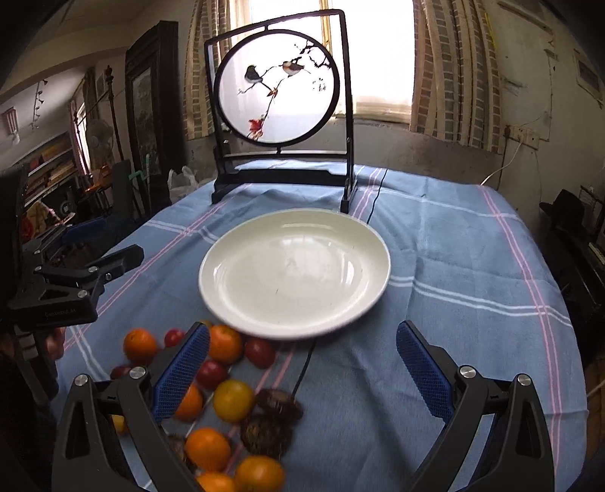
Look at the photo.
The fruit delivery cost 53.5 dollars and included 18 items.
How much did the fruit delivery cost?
The fruit delivery cost 53.5 dollars.
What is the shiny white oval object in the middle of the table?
It is a large, empty white plate.
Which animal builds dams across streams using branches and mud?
The beaver.
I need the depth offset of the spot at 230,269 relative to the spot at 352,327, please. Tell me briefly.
Around 0.090 m, I think.
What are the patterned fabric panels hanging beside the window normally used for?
They are curtains, used to block light and give privacy.
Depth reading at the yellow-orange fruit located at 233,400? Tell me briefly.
Roughly 0.159 m.
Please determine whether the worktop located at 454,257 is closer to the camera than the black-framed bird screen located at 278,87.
yes
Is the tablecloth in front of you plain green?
No, it's blue with pale stripes.
